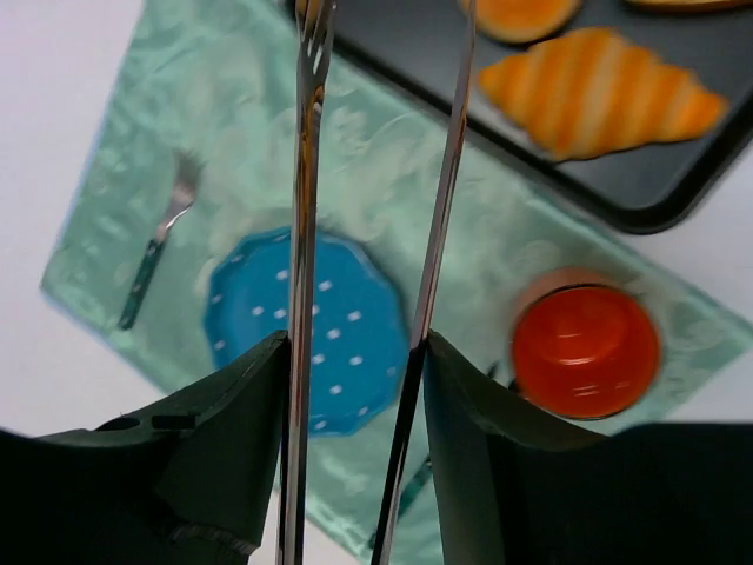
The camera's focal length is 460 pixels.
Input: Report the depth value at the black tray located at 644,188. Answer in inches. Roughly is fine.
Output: 13 inches
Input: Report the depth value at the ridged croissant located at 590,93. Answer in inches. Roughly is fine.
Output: 11 inches
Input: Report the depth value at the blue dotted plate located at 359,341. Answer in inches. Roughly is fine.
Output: 16 inches
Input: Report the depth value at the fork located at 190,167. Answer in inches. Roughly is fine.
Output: 17 inches
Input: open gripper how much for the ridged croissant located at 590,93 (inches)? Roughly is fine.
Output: 3 inches
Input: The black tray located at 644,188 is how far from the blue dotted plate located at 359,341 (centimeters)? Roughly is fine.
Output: 25 centimeters
